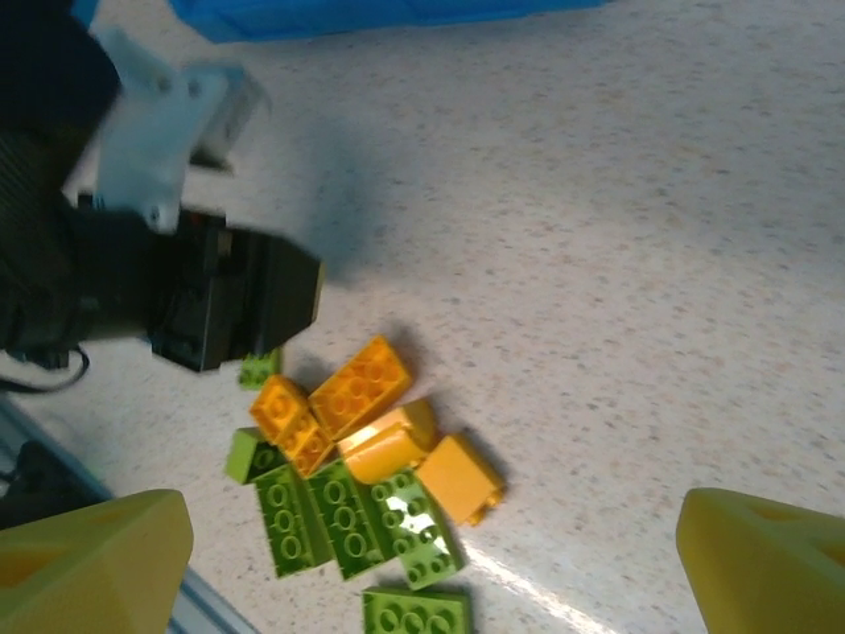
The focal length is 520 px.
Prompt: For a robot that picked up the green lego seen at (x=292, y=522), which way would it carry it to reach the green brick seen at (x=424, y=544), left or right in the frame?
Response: right

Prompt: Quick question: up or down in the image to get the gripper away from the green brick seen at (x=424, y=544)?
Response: up

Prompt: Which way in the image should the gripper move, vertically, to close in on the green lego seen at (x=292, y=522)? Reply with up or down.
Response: down

